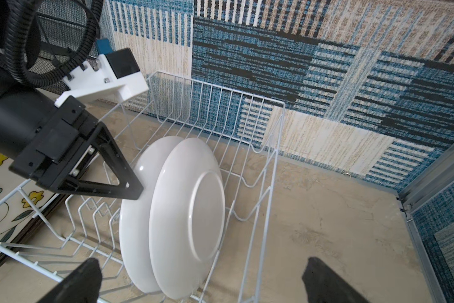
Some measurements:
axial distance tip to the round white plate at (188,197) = 13.9 cm
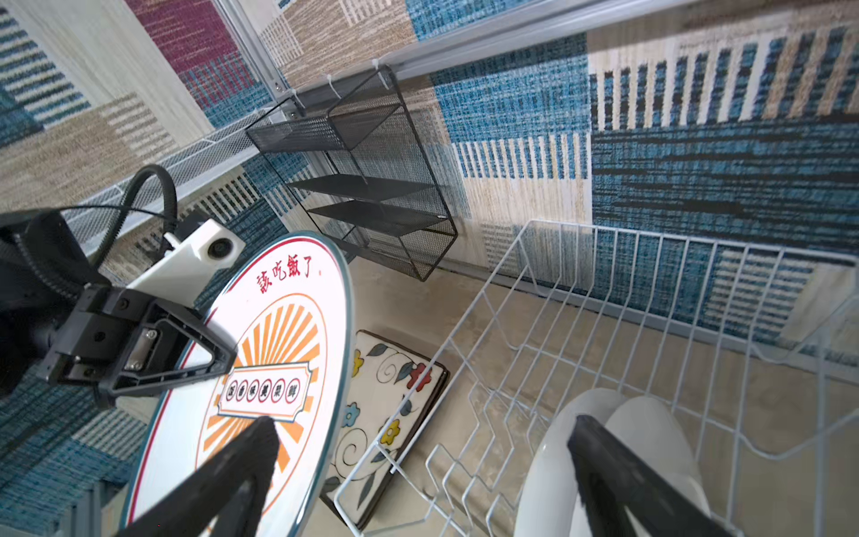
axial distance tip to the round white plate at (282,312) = 11.3 cm
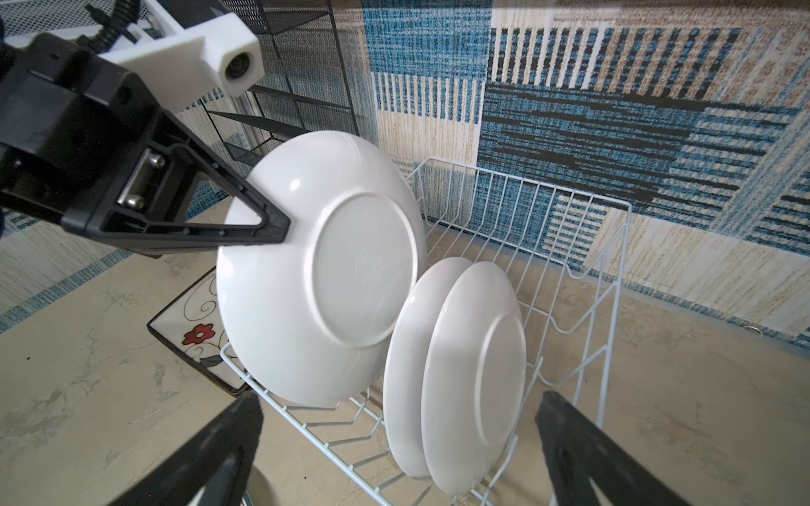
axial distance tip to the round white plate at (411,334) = 10.9 cm
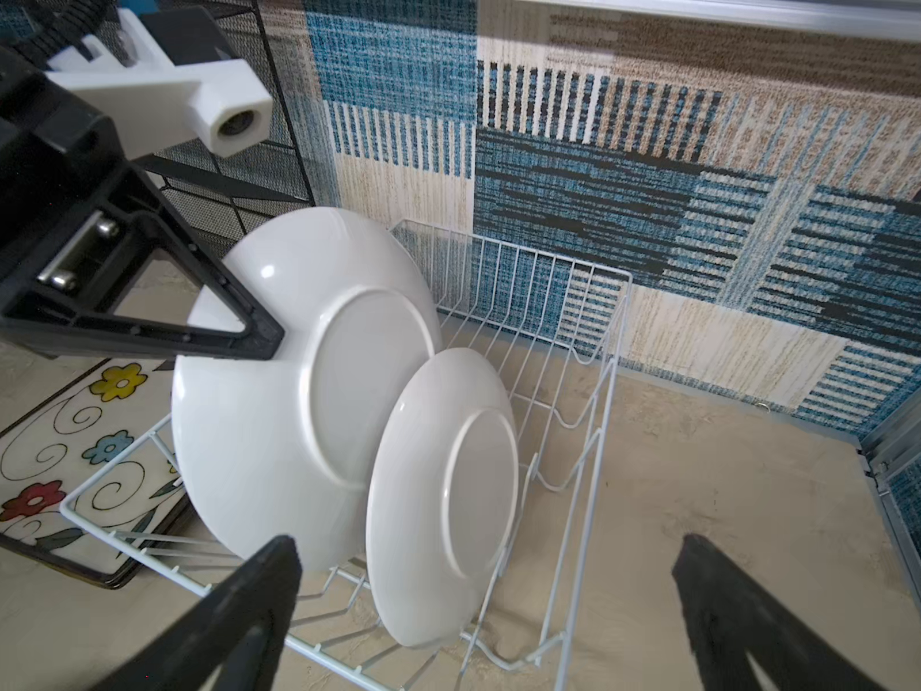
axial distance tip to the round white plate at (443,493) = 10.1 cm
